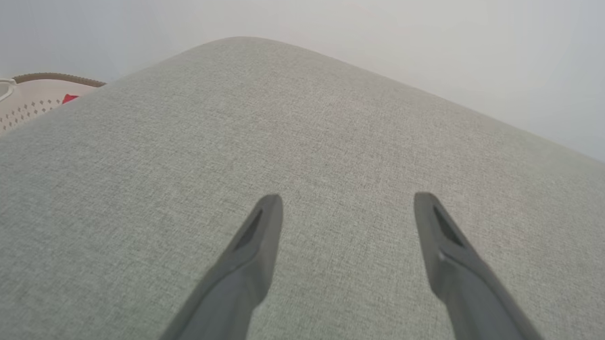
farther of point column 397, row 178 and point column 231, row 106:
point column 231, row 106
estimated depth of point column 188, row 120:
30.1 cm
nearer item, point column 123, row 236 vs point column 126, row 101:
point column 123, row 236
